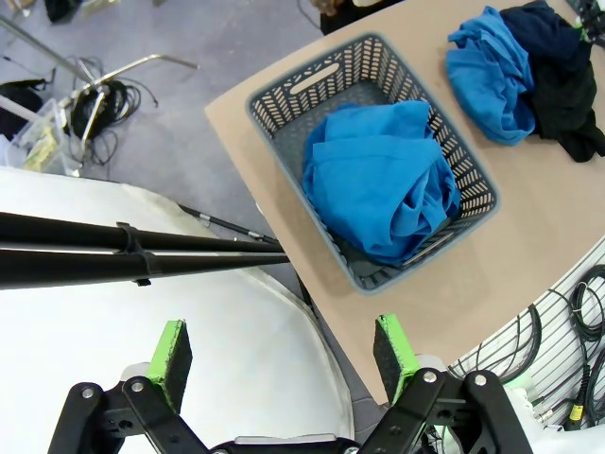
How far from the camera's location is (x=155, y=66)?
1601 mm

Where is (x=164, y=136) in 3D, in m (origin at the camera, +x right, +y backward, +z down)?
(-0.678, -1.562, -0.450)

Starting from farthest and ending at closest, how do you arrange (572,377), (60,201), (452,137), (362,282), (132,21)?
(132,21) → (60,201) → (572,377) → (362,282) → (452,137)

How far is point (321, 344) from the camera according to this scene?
4.196 ft

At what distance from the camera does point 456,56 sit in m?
0.483

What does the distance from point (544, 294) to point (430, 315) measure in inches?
13.52

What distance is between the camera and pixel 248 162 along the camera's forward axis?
0.559 m

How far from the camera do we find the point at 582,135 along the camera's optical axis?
0.467 metres

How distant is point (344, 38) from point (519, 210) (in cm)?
43.2

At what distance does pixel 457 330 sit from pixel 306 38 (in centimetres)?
149.8

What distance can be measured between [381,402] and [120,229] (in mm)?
463

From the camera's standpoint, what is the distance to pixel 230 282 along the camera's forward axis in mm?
1099

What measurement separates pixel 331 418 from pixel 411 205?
823 millimetres

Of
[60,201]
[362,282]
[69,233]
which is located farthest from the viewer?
[60,201]

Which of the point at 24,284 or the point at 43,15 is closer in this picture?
the point at 24,284

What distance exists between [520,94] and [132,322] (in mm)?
835

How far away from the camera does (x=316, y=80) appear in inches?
18.84

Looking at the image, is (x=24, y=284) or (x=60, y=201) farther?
(x=60, y=201)

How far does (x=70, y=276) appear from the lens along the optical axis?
0.701ft

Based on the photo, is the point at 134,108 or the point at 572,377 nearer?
the point at 572,377

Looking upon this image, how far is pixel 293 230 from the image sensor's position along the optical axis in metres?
0.541

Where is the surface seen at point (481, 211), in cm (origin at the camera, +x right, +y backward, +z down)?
(24.3, -42.2, -2.3)

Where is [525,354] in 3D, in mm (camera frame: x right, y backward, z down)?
(482, -596, 272)
